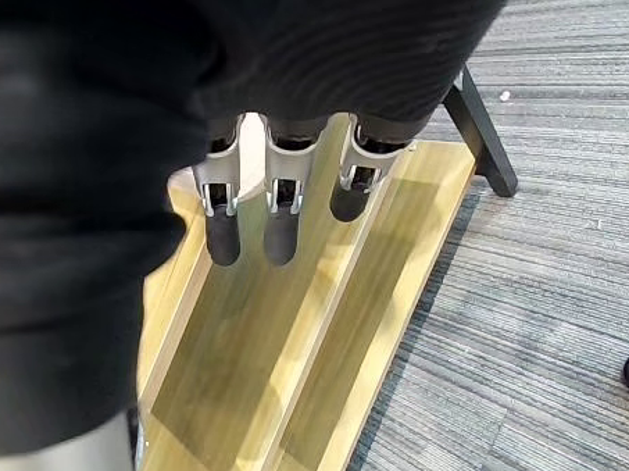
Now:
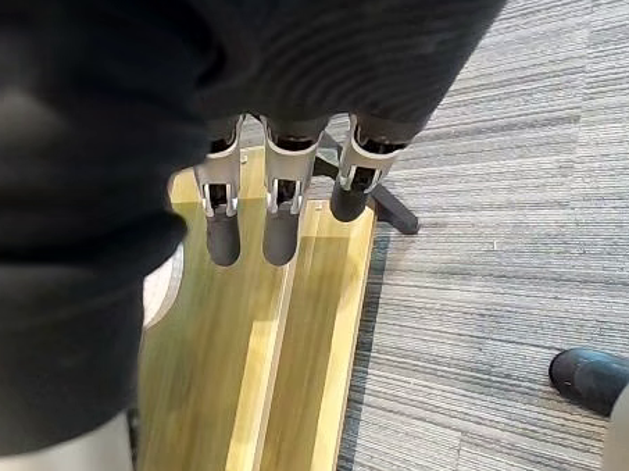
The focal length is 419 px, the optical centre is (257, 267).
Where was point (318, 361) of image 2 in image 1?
[374, 308]
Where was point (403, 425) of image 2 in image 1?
[445, 391]
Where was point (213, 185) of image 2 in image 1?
on the gripper
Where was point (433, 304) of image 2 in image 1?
[511, 276]
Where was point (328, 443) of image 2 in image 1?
[366, 391]
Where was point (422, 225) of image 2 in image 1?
[521, 190]
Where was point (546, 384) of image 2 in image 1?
[616, 378]
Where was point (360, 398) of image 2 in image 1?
[406, 356]
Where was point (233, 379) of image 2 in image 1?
[293, 299]
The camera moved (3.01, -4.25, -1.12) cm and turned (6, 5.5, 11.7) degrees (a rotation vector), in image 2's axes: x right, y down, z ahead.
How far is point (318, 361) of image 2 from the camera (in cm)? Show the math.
Match in image 1: (374, 308)
Lens distortion: small
With the camera's turn undone = (374, 308) rotated by (-6, -5.5, -11.7) degrees = (343, 331)
Shift in y = 331 − 361 = -30 px
Pixels from centre = 331 − 267 = 64 px
Depth = (focal length × move down − pixels from centre × move ahead) / shift = (419 × (-4.25) − 64 × (-1.12)) / (-30) = (-1780.75 − (-71.68)) / (-30) = -1709.07 / (-30) = 57.0 cm
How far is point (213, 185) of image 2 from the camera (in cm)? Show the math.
Match in image 1: it moves with the camera, so can't triangulate
Depth by eye ≈ 13.1 cm
